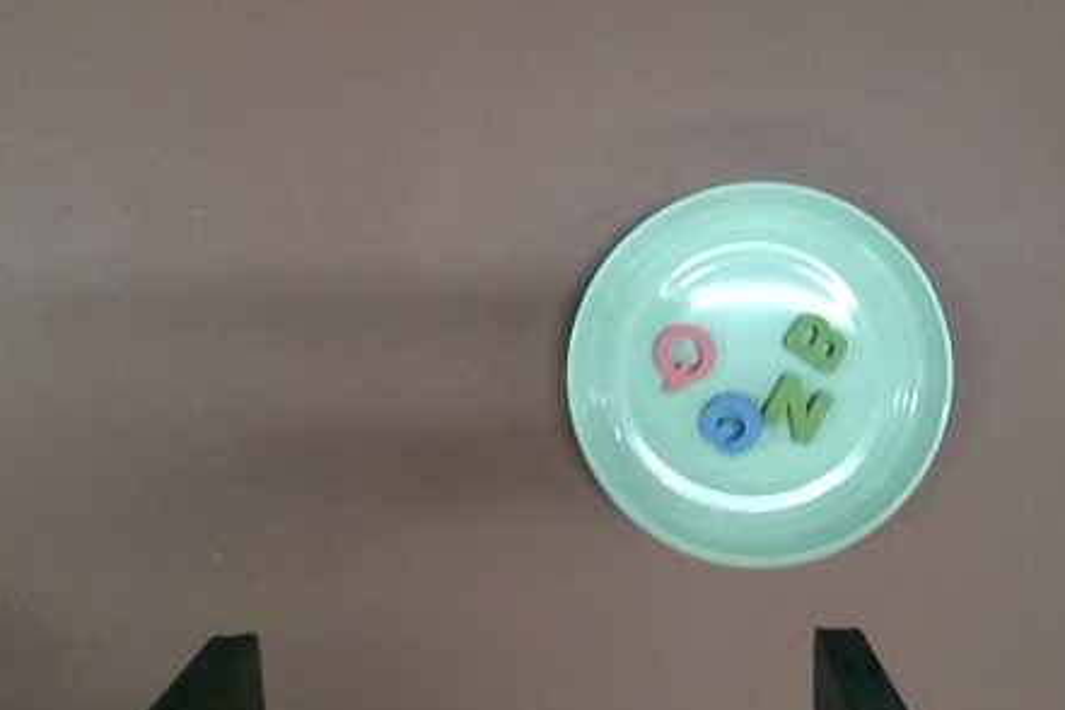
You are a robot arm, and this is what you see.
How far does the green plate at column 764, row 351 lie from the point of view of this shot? 499 mm.
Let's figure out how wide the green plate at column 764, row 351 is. 198 mm.
